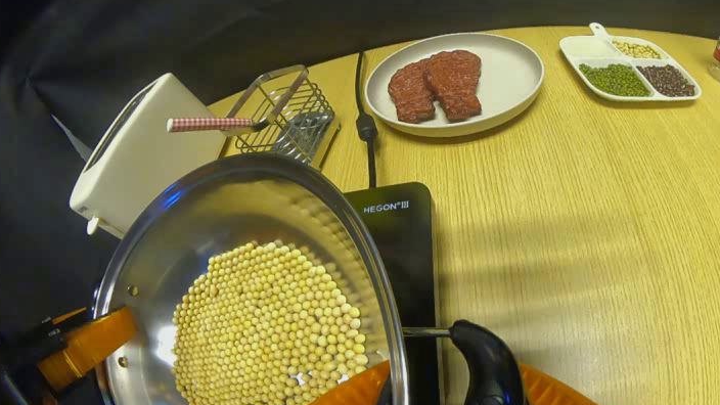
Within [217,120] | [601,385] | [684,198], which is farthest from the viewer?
[217,120]

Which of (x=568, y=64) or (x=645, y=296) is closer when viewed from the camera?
(x=645, y=296)

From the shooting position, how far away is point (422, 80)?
0.36m

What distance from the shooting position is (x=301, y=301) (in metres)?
0.21

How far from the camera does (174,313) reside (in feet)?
0.79

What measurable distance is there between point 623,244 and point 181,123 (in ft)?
1.31

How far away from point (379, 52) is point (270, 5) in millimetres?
208

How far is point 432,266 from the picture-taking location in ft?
0.61

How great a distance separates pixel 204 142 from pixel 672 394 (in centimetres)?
58.3

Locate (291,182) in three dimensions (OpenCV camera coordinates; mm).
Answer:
(-38, -13, 181)

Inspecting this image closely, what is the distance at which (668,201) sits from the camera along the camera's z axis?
0.614ft

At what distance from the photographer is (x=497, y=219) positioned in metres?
0.25

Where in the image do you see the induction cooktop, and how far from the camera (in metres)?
[402,235], 0.206 metres

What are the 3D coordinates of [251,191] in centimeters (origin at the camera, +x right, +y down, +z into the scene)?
(-7.3, -0.9, 21.0)

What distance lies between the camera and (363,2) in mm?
417

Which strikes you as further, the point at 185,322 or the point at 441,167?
the point at 441,167

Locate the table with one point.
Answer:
[658, 244]

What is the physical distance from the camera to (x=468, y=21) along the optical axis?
1.400ft

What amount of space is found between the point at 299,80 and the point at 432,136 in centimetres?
15.2
